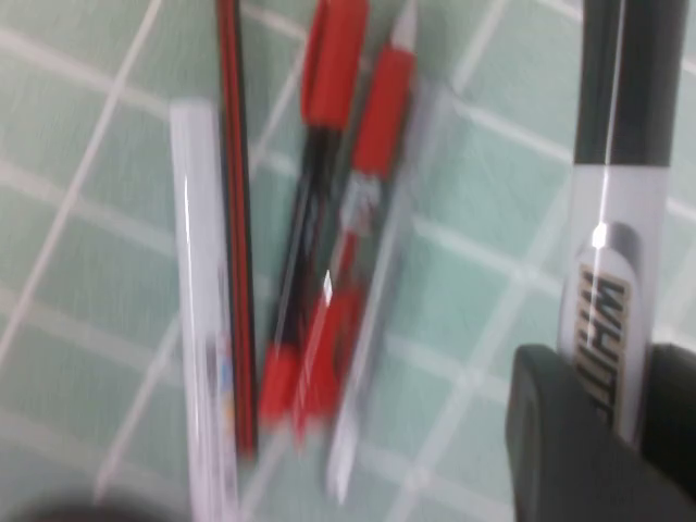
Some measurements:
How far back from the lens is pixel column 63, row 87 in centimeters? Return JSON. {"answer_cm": 19.9}
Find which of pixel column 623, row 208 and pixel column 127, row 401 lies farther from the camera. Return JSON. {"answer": "pixel column 127, row 401"}
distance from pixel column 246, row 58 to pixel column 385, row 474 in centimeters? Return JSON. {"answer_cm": 13.9}
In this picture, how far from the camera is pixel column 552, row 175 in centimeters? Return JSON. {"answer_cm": 20.8}
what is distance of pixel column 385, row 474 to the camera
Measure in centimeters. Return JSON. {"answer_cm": 21.6}
